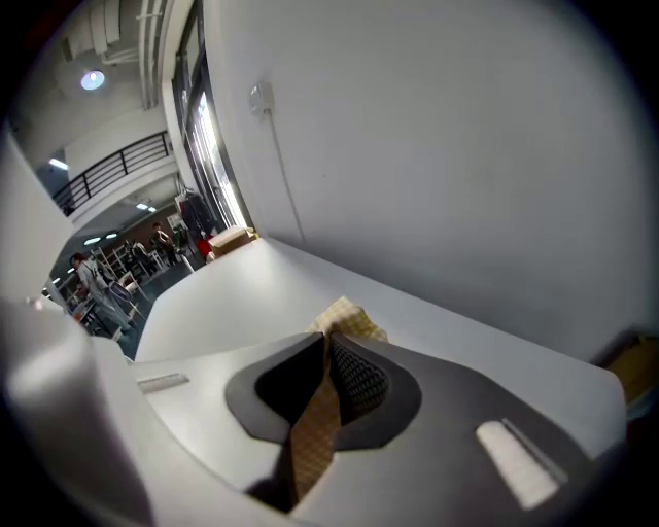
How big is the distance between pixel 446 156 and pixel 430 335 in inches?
10.93

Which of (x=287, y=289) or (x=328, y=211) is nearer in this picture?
(x=287, y=289)

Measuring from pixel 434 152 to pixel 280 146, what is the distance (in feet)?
1.369

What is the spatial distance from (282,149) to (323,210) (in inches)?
9.16

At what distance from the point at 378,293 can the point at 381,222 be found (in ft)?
0.520

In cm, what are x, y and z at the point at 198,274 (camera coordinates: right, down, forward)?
(-59.0, 6.5, 57.3)

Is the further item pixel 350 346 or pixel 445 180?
pixel 445 180

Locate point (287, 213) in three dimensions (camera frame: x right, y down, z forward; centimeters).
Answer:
(-15.6, -17.0, 55.1)

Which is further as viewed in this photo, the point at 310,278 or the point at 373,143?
the point at 310,278

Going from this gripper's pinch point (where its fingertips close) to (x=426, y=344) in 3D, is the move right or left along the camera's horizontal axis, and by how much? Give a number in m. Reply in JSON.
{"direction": "right", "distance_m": 0.138}

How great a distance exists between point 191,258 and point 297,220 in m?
3.908

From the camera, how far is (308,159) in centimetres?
36.8

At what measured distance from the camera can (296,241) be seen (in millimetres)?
610

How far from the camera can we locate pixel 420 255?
31.2 cm

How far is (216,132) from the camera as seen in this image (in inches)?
42.68

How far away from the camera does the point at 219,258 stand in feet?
2.151

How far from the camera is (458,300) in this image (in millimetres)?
292

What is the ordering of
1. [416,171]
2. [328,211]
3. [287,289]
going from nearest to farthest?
[416,171] → [287,289] → [328,211]

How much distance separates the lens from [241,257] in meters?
0.599

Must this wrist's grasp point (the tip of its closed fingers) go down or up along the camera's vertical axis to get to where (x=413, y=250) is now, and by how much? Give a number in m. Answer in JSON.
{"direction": "up", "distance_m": 0.073}

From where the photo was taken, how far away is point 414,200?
0.265 m

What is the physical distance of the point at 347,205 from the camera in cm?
37.1

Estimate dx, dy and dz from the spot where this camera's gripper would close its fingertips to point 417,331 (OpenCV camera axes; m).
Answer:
(0.134, 0.052, 0.091)

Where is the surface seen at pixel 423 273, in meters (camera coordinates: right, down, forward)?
(0.214, 0.031, 0.326)

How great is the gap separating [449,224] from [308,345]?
0.303 meters

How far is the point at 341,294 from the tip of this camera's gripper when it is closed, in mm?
200

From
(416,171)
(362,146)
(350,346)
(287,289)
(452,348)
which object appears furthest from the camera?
(287,289)
